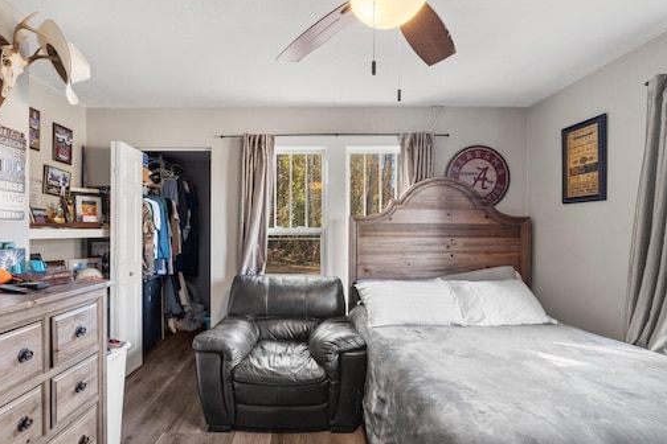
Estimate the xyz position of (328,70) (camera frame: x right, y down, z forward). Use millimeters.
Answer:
(-44, -1104, 2645)

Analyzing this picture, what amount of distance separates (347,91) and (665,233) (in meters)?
2.28

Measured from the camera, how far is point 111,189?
278 centimetres

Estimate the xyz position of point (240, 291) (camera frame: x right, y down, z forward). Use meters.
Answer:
(-0.79, 0.59, 2.94)

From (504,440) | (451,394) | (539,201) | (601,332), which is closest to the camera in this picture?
(504,440)

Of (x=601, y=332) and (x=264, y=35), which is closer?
(x=264, y=35)

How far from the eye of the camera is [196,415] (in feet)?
7.84

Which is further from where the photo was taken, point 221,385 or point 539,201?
point 539,201

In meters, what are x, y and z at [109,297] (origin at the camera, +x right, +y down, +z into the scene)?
(-1.85, 0.63, 2.80)

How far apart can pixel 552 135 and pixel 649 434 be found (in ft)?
8.50

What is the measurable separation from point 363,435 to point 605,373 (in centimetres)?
137

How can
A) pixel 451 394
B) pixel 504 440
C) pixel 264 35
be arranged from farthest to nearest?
pixel 264 35, pixel 451 394, pixel 504 440

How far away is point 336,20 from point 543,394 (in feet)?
5.76

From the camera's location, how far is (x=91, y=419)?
152 cm

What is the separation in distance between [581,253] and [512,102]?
147 centimetres

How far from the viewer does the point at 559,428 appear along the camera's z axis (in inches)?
49.3

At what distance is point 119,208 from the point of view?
112 inches

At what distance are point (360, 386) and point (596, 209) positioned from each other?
6.95 feet

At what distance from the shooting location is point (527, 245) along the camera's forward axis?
11.1 ft

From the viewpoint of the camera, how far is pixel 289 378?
7.16 feet

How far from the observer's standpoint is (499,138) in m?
3.57

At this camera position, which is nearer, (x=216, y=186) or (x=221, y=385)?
(x=221, y=385)

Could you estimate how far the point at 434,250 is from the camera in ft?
10.7
